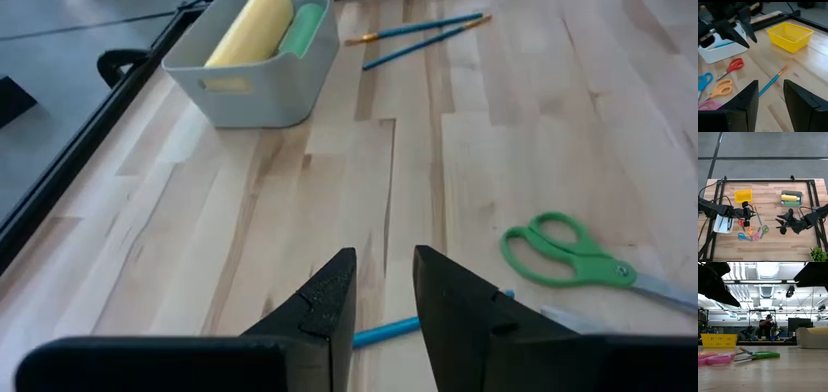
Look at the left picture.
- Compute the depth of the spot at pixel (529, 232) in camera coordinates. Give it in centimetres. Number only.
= 24.7
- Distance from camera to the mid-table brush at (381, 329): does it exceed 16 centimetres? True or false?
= true
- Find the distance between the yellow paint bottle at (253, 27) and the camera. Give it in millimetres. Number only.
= 361
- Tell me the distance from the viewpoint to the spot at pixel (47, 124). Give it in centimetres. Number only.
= 229.5
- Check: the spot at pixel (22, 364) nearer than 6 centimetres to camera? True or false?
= true
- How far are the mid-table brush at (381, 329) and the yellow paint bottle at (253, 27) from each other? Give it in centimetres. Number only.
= 31.6
